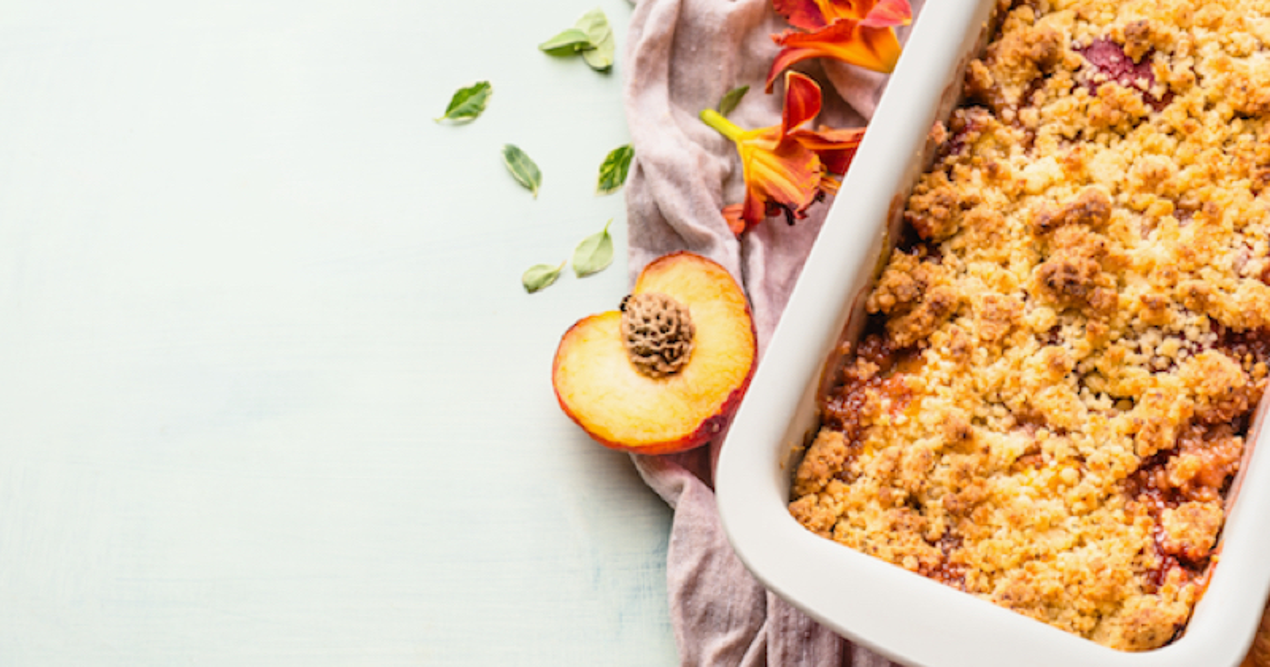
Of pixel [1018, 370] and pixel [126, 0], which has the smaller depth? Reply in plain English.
Pixel [1018, 370], I think.
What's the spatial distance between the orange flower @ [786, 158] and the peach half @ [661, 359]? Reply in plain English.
Approximately 3.2 inches.
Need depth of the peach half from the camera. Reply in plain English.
The depth is 19.8 inches.
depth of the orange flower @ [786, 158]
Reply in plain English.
The camera is 20.3 inches from the orange flower @ [786, 158].
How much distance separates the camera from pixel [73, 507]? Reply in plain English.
21.8 inches, roughly.
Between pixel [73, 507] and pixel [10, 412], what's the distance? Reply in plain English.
Around 1.7 inches, point to point.
